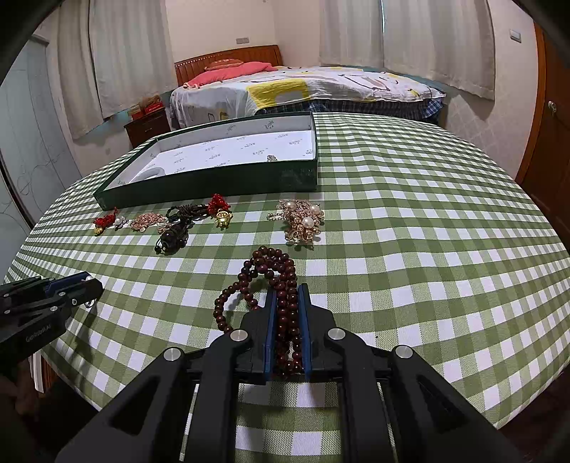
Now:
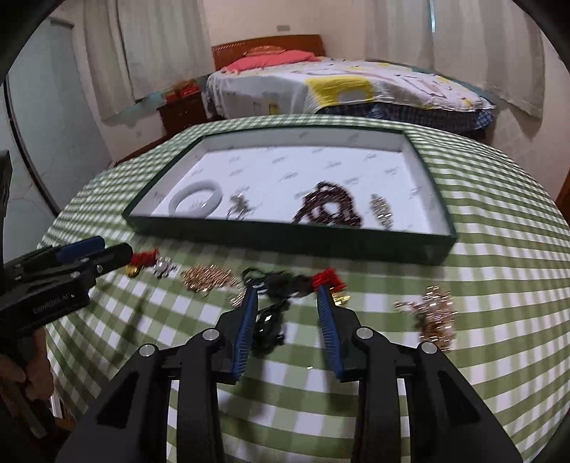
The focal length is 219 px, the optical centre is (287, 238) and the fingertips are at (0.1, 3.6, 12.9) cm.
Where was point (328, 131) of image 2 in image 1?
[250, 122]
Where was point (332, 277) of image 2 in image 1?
[219, 200]
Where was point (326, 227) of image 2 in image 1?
[215, 168]
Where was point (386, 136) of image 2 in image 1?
[296, 118]
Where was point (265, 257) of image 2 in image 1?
[185, 202]
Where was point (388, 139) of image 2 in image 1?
[298, 121]
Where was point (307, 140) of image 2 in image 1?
[234, 131]
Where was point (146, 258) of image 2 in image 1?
[108, 218]
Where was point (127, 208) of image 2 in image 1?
[96, 191]
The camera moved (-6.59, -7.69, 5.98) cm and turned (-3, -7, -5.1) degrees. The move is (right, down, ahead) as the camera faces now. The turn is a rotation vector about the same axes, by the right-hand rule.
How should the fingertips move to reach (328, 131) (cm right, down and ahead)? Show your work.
In image 1: (250, 122)
Lens distortion: too large to triangulate
Depth by eye ~ 28.7 cm
Right of the camera ~ 6.0 cm
Down from the camera ~ -15.5 cm
From the fingertips = (right, down, depth) - fingertips = (6.0, -15.5, 28.7) - (0.1, 3.6, 12.9) = (5.9, -19.1, 15.8) cm
Would closing now pinch that exact spot? no
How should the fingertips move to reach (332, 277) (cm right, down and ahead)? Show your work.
In image 1: (219, 200)
Lens distortion: small
Without the rotation = (219, 200) rotated by (3, 7, 5.1) degrees = (251, 185)
Disparity in y = 185 - 277 = -92 px
Pixels from centre = 185 - 238 = -53 px
Depth = (focal length * move down - pixels from centre * move ahead) / disparity = (219 * (-7.69) - (-53) * 5.98) / (-92) = (-1684.11 - (-316.94)) / (-92) = -1367.17 / (-92) = 14.9 cm
Right of the camera = (x - centre x) * depth / focal length = (332 - 287) * 14.9 / 219 = 3.1 cm
Down from the camera = (y - centre y) * depth / focal length = (277 - 238) * 14.9 / 219 = 2.7 cm
From the fingertips = (right, down, depth) - fingertips = (3.1, 2.7, 14.9) - (0.1, 3.6, 12.9) = (3.0, -0.9, 2.0) cm
Would closing now pinch that exact spot? no
